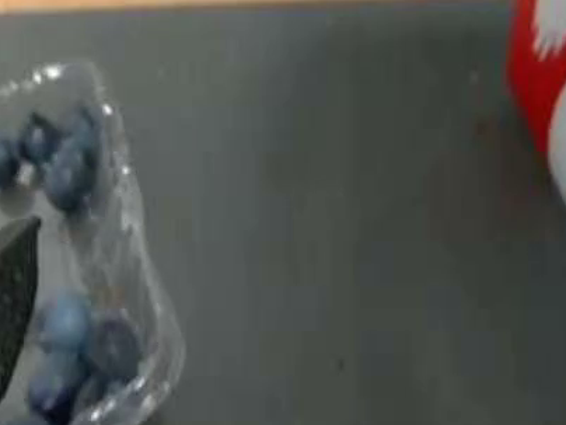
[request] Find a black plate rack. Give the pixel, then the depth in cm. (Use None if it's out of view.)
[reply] None
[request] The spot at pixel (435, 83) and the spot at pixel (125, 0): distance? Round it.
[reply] Measured point to point, the spot at pixel (435, 83) and the spot at pixel (125, 0) are 23 cm apart.
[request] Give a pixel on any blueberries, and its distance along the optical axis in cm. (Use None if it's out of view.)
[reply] (63, 321), 22 cm
